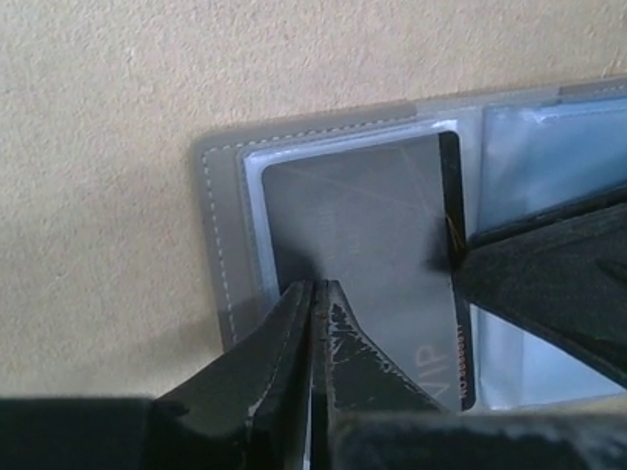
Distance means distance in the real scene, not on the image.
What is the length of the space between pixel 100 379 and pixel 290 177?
0.226 ft

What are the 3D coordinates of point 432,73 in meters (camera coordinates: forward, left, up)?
(0.152, -0.031, 0.042)

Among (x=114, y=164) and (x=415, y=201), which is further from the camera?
(x=415, y=201)

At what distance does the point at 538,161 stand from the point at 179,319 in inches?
4.05

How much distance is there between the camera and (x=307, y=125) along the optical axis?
147mm

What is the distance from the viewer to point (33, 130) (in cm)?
12.9

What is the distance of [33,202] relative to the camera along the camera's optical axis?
13.4cm

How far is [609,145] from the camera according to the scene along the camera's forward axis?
16.0 cm

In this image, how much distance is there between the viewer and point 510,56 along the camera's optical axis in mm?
158

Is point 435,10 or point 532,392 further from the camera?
point 532,392

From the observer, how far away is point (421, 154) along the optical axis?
6.13 inches

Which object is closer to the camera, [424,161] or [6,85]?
[6,85]

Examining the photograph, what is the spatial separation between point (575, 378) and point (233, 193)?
120 mm

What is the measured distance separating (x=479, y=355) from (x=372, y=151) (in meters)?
0.074

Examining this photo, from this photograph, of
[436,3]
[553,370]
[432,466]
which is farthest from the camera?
[553,370]

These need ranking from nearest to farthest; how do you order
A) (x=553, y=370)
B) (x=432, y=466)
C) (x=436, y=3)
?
(x=432, y=466) < (x=436, y=3) < (x=553, y=370)

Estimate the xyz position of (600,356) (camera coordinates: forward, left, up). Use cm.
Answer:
(14.1, -6.8, -2.9)

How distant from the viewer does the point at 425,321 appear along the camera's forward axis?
0.172m

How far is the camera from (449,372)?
0.595 ft

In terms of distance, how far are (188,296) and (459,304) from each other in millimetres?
77

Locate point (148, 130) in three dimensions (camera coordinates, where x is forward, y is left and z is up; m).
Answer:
(0.136, 0.037, 0.024)

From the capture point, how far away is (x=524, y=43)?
0.517 ft
